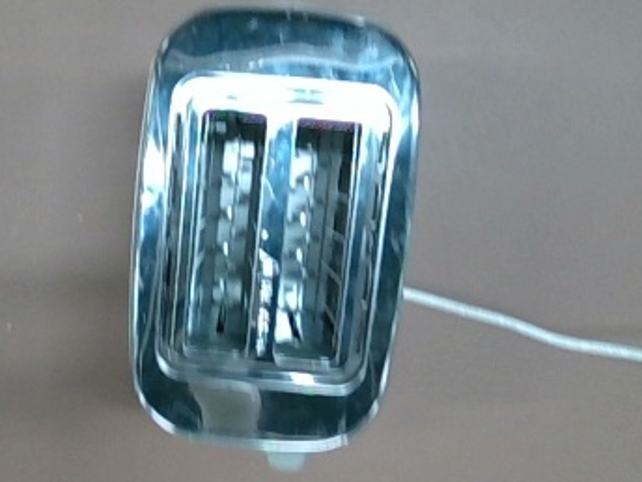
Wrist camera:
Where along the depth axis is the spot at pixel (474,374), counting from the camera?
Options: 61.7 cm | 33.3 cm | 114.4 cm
61.7 cm

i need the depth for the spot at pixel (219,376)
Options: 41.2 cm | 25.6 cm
41.2 cm

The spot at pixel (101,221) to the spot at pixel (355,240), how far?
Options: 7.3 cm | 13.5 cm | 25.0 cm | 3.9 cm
25.0 cm

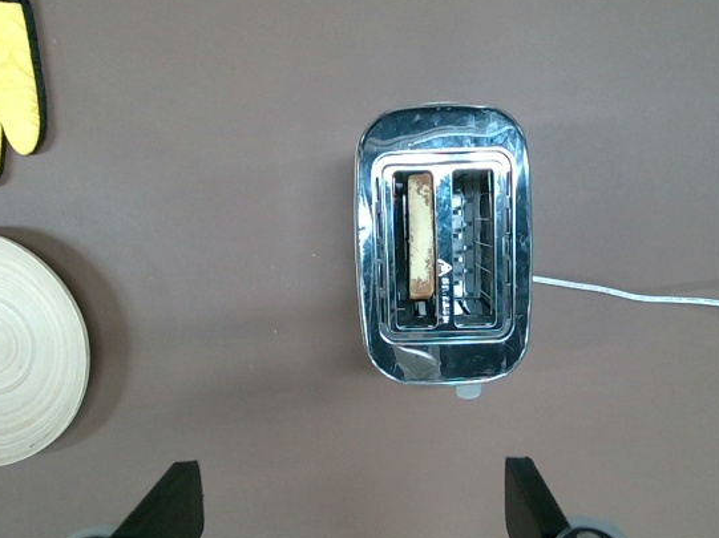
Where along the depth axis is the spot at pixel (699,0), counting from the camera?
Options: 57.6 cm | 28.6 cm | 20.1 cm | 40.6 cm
57.6 cm

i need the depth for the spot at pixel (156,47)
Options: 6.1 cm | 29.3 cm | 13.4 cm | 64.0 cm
64.0 cm

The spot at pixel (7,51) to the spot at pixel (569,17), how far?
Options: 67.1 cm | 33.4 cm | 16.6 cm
67.1 cm

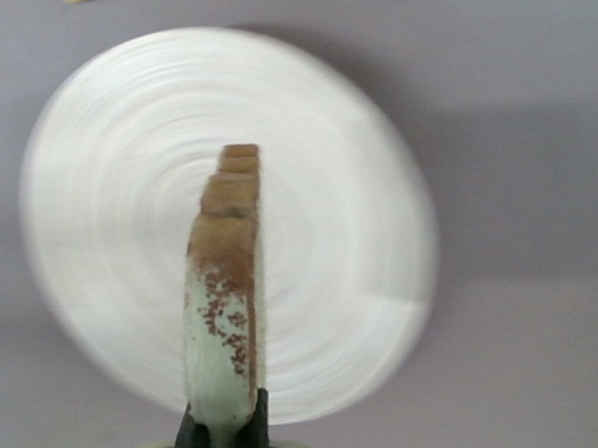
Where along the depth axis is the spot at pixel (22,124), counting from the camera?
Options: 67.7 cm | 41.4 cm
41.4 cm

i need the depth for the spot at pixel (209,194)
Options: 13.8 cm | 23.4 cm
13.8 cm

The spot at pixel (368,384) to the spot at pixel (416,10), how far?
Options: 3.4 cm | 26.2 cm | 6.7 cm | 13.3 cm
26.2 cm

